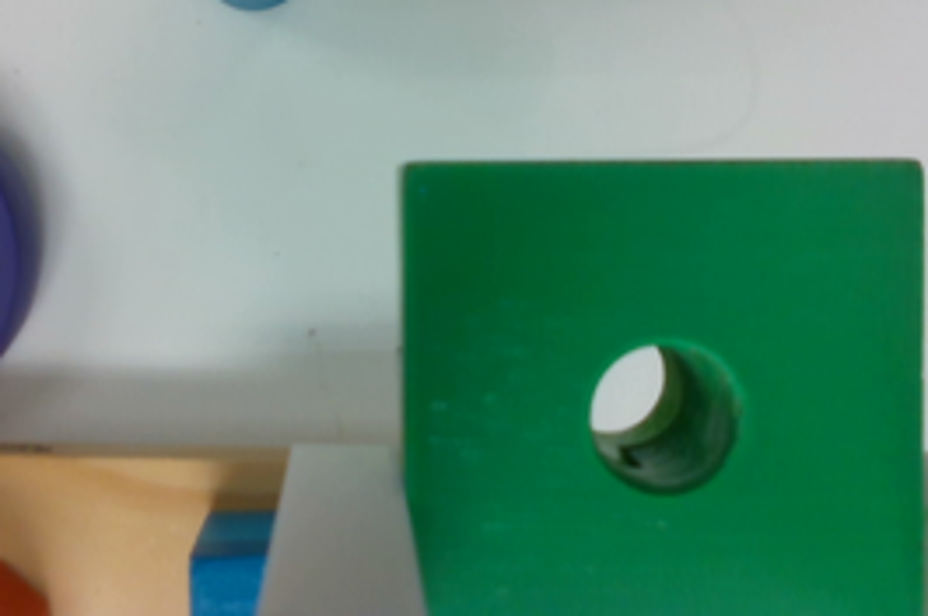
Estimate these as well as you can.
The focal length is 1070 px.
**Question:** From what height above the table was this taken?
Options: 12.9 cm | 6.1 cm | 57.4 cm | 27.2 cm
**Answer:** 27.2 cm

